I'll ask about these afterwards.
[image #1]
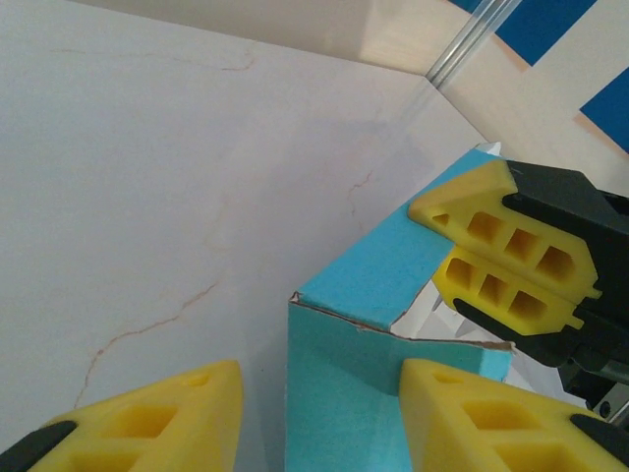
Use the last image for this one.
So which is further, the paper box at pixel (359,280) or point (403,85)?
Point (403,85)
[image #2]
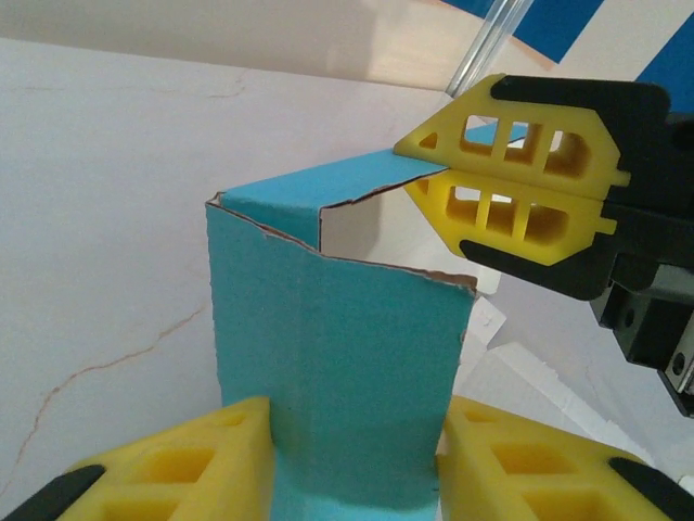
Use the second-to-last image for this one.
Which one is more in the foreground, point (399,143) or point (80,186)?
Point (80,186)
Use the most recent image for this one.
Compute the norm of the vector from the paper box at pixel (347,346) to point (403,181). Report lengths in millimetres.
43 mm
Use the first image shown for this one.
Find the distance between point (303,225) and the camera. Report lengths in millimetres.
289 mm
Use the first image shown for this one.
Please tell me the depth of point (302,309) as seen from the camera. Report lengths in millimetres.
98 mm
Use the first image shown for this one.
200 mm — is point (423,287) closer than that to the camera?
Yes
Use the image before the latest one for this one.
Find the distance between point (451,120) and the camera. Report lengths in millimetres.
662 mm
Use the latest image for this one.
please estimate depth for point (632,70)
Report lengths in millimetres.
617 mm
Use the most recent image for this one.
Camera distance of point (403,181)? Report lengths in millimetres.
99 mm
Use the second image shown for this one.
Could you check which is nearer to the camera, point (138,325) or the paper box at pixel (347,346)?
The paper box at pixel (347,346)
